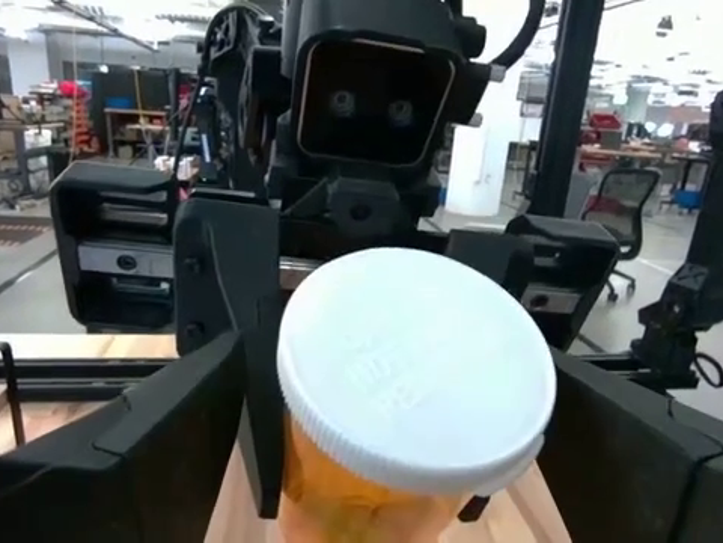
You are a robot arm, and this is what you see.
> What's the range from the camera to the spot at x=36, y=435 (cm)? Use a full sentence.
The range from the camera to the spot at x=36, y=435 is 51.4 cm.
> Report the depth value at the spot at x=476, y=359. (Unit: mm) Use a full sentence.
In camera coordinates, the spot at x=476, y=359 has a depth of 77 mm.
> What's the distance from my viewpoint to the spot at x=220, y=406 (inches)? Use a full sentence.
The spot at x=220, y=406 is at a depth of 3.4 in.
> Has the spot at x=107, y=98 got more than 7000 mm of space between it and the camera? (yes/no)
No
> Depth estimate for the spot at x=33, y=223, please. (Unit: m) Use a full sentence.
Measured from the camera, the spot at x=33, y=223 is 4.351 m away.
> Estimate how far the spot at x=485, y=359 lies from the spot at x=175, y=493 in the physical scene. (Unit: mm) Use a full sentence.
In the real scene, the spot at x=175, y=493 and the spot at x=485, y=359 are separated by 51 mm, point to point.
